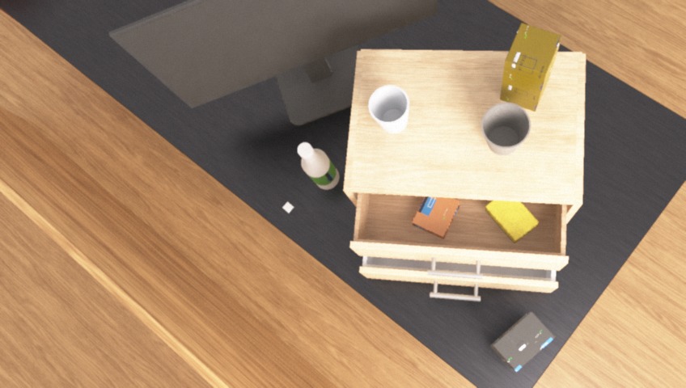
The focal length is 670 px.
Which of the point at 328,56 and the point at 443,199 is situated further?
the point at 328,56

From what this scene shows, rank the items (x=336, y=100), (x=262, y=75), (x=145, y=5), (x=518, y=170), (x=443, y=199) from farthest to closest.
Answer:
(x=145, y=5)
(x=336, y=100)
(x=262, y=75)
(x=443, y=199)
(x=518, y=170)

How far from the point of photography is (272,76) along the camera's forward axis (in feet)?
5.021

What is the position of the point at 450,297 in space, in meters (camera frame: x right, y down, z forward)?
(0.226, 0.217, 1.406)

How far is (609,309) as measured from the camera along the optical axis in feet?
6.596

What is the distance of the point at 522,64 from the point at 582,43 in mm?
1256

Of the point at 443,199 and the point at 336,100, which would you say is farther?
the point at 336,100

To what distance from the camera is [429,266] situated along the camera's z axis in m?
1.491

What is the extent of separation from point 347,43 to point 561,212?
1.965 ft

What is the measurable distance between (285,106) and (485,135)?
613 mm

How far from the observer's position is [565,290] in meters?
1.444

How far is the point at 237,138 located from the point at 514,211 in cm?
71.6

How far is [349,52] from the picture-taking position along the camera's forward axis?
1.652 m

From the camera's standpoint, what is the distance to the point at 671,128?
1.481 metres

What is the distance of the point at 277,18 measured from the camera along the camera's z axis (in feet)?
4.302

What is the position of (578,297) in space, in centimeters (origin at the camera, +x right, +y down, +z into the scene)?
(50.8, 22.2, 143.6)

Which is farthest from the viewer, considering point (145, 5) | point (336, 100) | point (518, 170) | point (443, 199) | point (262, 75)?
point (145, 5)

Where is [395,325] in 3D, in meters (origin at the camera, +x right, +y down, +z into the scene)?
(0.168, 0.416, 2.112)

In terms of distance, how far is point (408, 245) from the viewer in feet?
4.120

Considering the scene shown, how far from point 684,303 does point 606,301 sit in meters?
0.220

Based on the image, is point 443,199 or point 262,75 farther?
point 262,75

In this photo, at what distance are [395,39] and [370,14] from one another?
0.821ft

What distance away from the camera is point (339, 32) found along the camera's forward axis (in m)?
1.439
